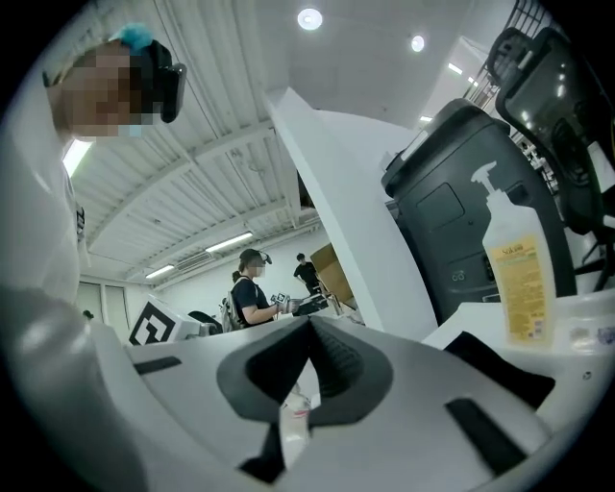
[request] What distance is the spot at pixel column 222, row 260 from the camera at in feet? Number only.
[reply] 12.9
[request] At what distance from the camera does the spot at pixel column 282, row 158 appear in feet? Number only.
[reply] 6.1
[request] How far away does the spot at pixel column 248, row 206 sit from the point where this was shot in feet? Number only.
[reply] 9.8
